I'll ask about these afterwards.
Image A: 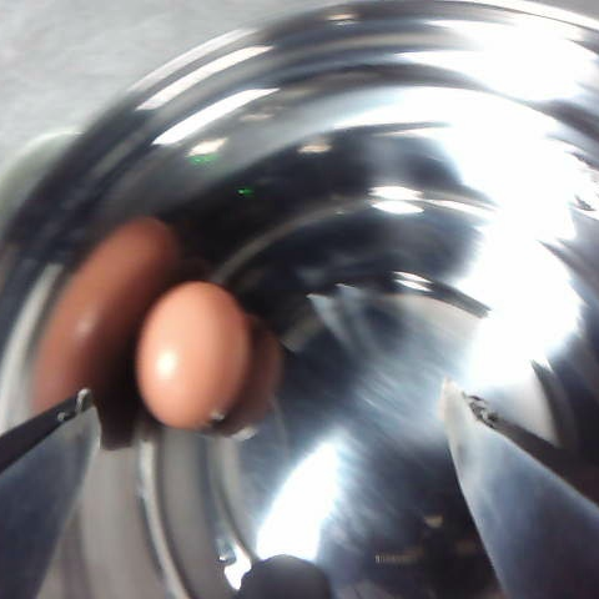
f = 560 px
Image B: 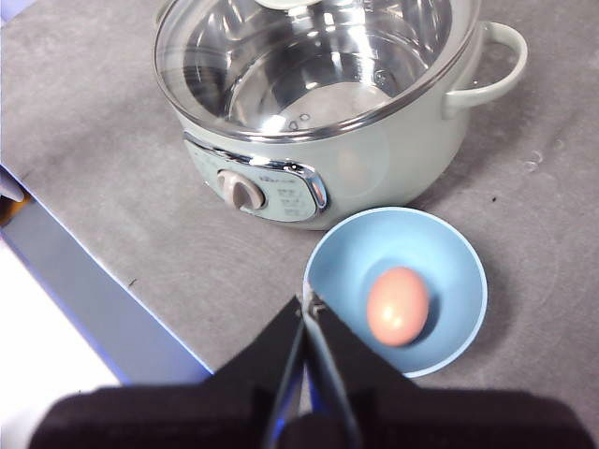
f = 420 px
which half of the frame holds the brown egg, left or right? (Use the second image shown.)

right

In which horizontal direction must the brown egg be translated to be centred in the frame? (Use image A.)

right

